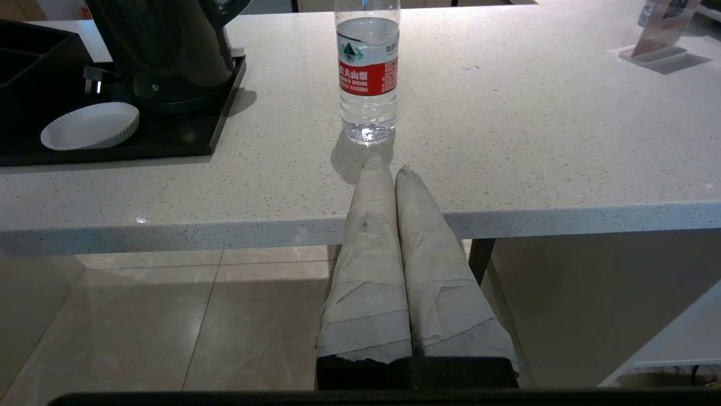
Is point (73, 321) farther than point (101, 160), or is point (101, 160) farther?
point (73, 321)

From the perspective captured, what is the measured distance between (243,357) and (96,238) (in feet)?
3.065

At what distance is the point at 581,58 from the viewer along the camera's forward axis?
1.701 feet

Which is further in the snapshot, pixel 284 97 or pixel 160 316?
pixel 160 316

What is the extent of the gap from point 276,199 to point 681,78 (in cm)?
52.9

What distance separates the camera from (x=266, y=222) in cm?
31.0

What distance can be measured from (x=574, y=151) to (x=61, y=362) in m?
1.491

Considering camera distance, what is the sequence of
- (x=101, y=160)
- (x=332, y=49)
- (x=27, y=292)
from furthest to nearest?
1. (x=27, y=292)
2. (x=332, y=49)
3. (x=101, y=160)

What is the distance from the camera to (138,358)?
1.138 metres

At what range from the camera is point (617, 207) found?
308 mm

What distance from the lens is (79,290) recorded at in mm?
1297

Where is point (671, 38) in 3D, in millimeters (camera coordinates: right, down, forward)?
(437, -236, 507)

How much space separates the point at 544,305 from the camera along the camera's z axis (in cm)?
98.3

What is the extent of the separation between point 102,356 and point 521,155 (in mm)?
1361

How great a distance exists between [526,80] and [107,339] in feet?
4.576

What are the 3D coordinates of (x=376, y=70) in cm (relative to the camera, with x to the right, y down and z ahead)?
(1.4, -12.6, 33.8)

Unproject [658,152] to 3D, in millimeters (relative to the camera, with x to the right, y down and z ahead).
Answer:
(295, -53, 357)

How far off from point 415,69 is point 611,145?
26.2cm

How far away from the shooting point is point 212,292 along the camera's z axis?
1.289m

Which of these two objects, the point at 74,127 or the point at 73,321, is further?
the point at 73,321

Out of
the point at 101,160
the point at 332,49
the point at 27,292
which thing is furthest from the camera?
the point at 27,292

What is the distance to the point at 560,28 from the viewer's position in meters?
0.596

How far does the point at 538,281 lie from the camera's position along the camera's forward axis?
39.56 inches
